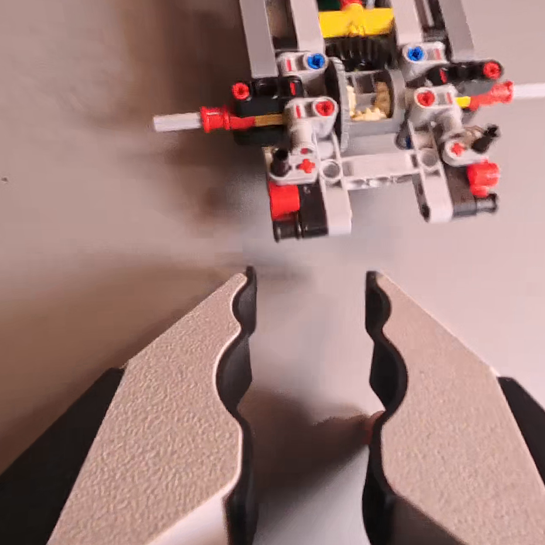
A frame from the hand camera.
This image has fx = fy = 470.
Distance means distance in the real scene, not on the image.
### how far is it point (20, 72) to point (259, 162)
Estimated: 0.086 m.

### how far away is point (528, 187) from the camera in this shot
The depth is 0.208 m.

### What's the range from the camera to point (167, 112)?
Around 0.185 m.

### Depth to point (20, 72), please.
Roughly 0.179 m from the viewpoint.

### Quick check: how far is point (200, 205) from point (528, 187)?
Best guess: 0.146 m.

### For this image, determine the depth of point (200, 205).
Looks like 0.172 m.

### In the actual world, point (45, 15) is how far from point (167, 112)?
0.055 m

